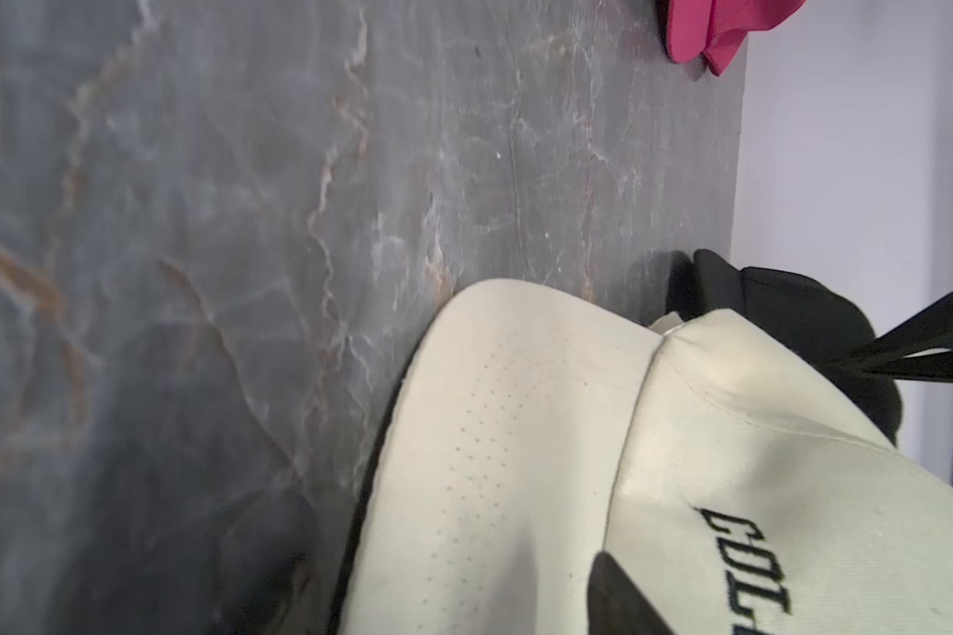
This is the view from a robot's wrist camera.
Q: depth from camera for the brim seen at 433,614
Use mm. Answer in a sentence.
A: Relative to the camera, the brim seen at 433,614 sits at a depth of 95 mm.
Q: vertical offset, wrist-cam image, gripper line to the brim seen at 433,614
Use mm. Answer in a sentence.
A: To bring the jaws onto the brim seen at 433,614 vertically in the wrist view, the gripper should travel 5 mm down.
